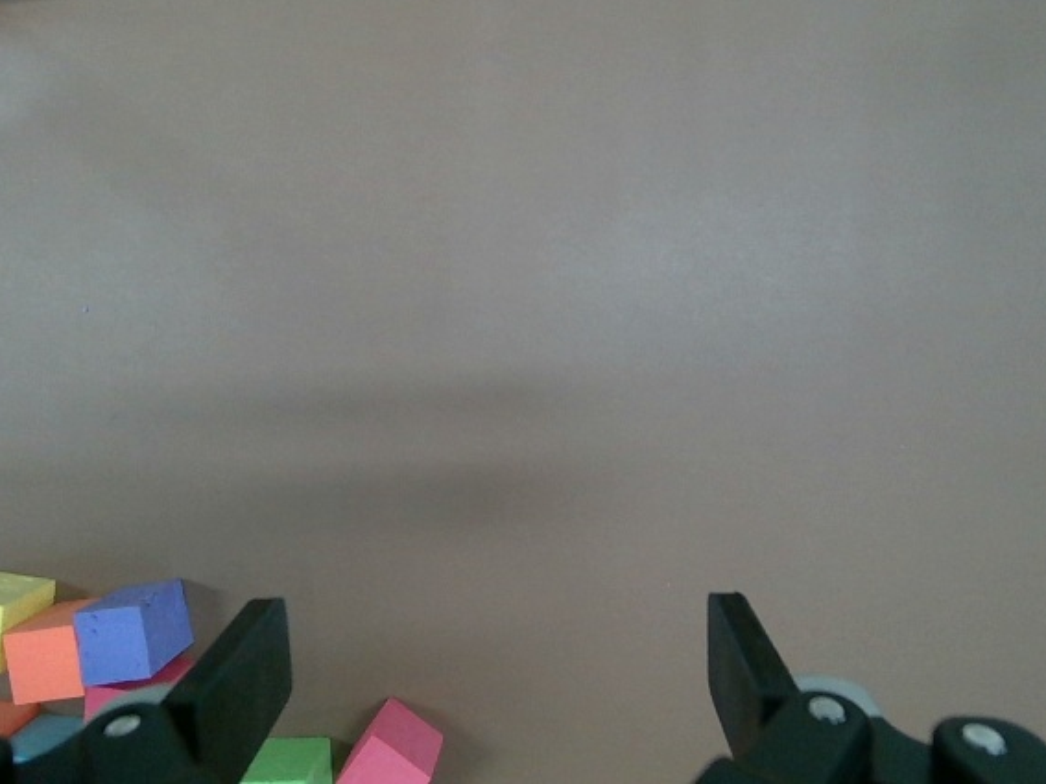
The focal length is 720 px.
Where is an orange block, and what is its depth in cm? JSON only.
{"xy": [39, 646], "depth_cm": 56.9}
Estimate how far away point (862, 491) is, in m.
0.599
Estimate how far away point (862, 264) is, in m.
0.591
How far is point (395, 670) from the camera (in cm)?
62.6
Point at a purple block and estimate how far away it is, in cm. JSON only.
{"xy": [133, 631], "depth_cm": 56.4}
